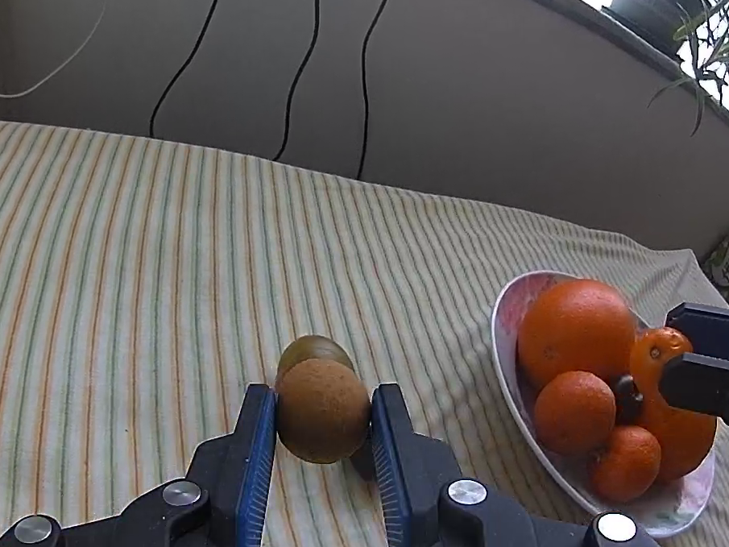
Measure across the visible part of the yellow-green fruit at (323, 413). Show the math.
Physical size ≈ 2.6 cm
Edges: (323, 358), (323, 463)
Size in the image = 463 − 358 = 105 px
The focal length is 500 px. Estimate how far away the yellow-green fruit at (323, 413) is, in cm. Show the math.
Distance from the camera = focal length × physical size / size in the image = 500 × 2.6 / 105 = 12.4 cm
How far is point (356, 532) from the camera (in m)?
0.171
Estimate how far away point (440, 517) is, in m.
0.075
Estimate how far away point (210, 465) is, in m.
0.089
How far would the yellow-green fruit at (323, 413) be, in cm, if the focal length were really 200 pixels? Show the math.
Distance from the camera = focal length × physical size / size in the image = 200 × 2.6 / 105 = 5.0 cm
